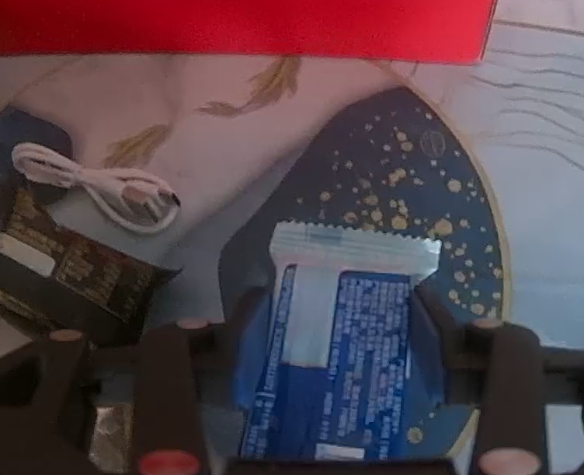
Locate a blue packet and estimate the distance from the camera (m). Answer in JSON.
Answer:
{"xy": [340, 333], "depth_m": 0.140}

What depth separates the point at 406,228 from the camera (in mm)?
212

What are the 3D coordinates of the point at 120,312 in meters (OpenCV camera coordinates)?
(-0.054, 0.024, 0.176)

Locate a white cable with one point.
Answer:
(99, 189)

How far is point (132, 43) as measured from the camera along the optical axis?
26.2cm

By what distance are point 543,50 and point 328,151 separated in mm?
125

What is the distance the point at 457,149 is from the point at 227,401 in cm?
16.2

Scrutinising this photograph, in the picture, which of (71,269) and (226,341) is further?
(71,269)

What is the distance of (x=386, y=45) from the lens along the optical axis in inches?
9.75

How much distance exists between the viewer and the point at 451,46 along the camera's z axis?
24.3 centimetres

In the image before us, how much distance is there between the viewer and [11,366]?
8.2 cm

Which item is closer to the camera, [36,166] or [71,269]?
[71,269]

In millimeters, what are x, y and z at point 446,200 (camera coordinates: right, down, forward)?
(59, -14, 217)

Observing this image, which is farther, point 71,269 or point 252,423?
point 71,269

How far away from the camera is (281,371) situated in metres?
0.13

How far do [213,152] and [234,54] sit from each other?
2.33 inches

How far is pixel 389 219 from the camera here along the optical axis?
21.4cm

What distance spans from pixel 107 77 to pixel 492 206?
0.18 m

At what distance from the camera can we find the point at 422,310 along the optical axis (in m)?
0.12

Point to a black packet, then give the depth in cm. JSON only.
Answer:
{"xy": [60, 278], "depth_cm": 16.9}
